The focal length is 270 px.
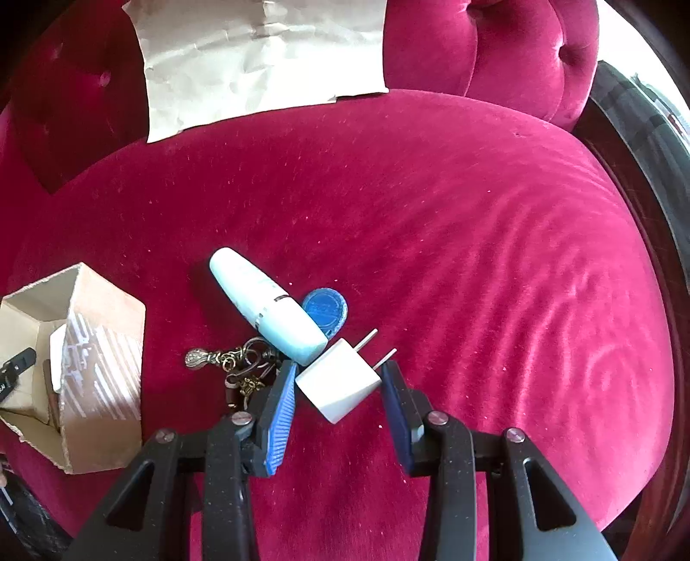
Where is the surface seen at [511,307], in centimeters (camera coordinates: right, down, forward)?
(11.5, 0.6, 15.3)

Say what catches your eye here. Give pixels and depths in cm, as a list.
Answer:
- white charger [339, 382]: 11.4 cm
- pale blue tube [268, 304]: 13.2 cm
- crimson velvet seat cushion [431, 216]: 17.4 cm

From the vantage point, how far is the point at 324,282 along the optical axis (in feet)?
0.522

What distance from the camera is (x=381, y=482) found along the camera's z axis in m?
0.120

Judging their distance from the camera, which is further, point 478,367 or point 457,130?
point 457,130

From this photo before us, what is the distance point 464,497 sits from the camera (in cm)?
4.1

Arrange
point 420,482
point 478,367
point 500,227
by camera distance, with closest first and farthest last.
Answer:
point 420,482
point 478,367
point 500,227

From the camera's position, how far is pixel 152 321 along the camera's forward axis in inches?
5.96

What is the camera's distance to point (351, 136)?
206mm

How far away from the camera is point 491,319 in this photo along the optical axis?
0.150m

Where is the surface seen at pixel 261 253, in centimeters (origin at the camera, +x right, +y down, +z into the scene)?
(-5.3, -2.9, 16.6)

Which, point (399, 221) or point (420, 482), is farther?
point (399, 221)

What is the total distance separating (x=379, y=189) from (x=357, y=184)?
0.017m

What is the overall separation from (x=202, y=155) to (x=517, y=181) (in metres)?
0.303

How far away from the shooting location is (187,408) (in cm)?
13.4

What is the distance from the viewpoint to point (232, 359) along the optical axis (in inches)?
5.54

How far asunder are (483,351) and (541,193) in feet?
0.574
